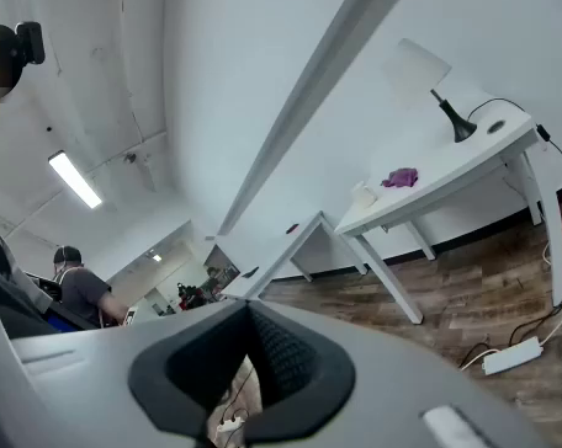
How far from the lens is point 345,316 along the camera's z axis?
55.98 inches

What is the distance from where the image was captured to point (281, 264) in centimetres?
133.1

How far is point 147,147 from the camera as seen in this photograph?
225.8 cm

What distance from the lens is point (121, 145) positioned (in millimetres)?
1936

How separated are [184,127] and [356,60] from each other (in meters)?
2.045

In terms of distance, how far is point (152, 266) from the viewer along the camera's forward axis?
3.762 m

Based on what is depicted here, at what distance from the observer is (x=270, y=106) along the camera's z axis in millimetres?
1122

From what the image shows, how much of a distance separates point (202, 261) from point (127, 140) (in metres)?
3.235

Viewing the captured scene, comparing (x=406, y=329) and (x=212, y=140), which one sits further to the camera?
(x=212, y=140)

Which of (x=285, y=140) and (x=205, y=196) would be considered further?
(x=205, y=196)

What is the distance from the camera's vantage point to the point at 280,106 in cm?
108.2

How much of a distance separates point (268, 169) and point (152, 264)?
12.761 feet

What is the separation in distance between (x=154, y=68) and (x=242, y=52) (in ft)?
4.471

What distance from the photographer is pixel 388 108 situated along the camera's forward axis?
85.0 centimetres

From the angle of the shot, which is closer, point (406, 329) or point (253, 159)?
point (406, 329)

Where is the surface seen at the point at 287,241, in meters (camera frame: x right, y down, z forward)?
(0.060, 0.154, 1.610)

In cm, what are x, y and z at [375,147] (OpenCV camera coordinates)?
(58.4, -45.4, 104.1)
